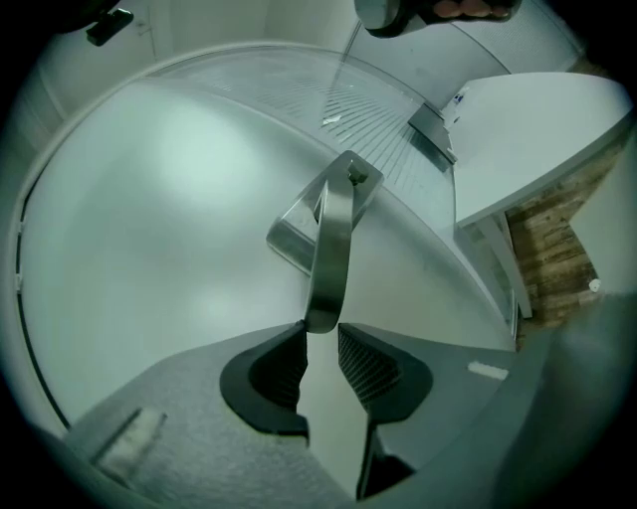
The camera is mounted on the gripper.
What's the depth to the point at [360, 136]?
=> 30.6 cm.
The point at [288, 171] or the point at [294, 286]: which one is nearer the camera?
=> The point at [294, 286].
how far away is the point at [216, 192] from the camera in this shot
=> 18.3 cm.
Depth reading at the point at [395, 229]?
=> 25.9 cm.
Which of the point at [250, 283] or the point at [348, 144] is the shorter distance from the camera?
=> The point at [250, 283].
